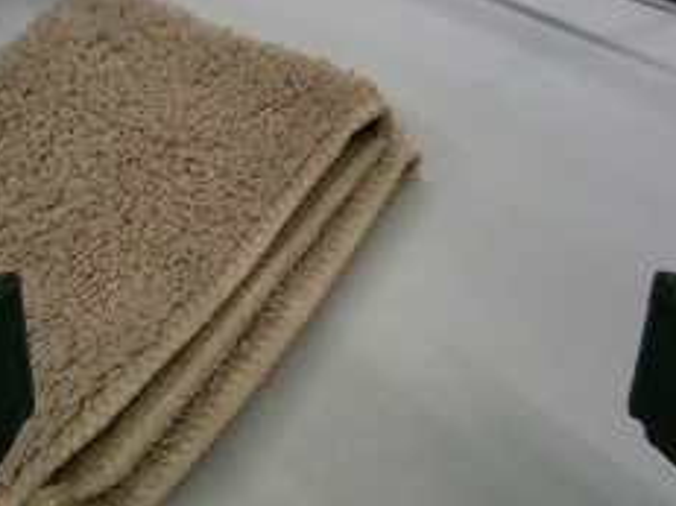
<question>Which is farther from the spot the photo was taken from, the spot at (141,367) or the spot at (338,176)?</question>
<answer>the spot at (338,176)</answer>
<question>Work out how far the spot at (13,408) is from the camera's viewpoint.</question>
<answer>~3.1 inches</answer>
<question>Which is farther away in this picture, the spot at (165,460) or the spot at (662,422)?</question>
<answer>the spot at (165,460)</answer>
